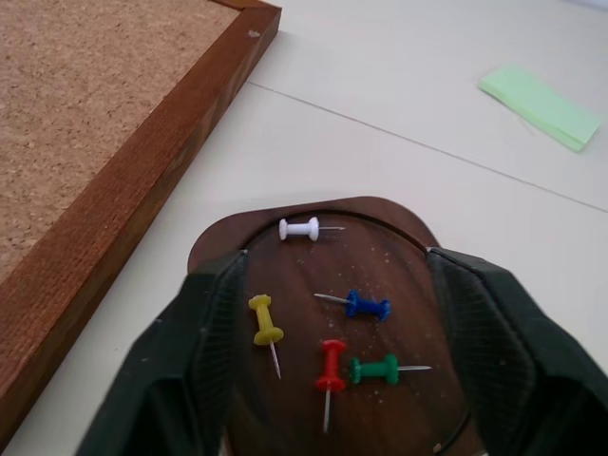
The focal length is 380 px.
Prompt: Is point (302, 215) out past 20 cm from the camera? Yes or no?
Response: No.

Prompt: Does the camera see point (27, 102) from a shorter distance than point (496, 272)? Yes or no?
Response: No.

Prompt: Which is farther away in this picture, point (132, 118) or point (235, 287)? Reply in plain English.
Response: Point (132, 118) is more distant.

